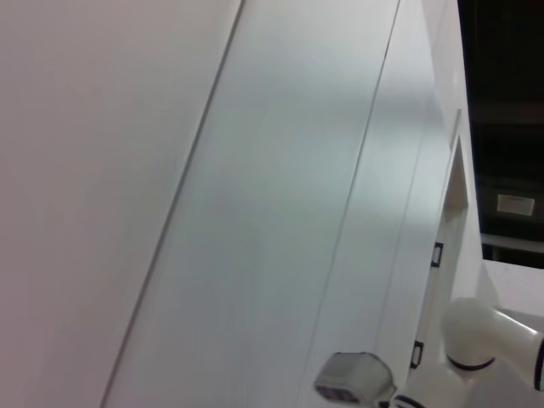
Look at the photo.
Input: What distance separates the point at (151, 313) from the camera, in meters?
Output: I'd estimate 0.387 meters.
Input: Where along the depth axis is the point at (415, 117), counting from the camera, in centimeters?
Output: I'd estimate 112.0 centimeters.
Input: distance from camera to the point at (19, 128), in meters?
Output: Estimated at 0.275 meters.
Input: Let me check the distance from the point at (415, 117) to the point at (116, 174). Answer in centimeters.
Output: I get 90.2 centimeters.
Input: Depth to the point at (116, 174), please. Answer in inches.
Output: Its depth is about 13.4 inches.
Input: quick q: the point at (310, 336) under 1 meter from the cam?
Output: Yep
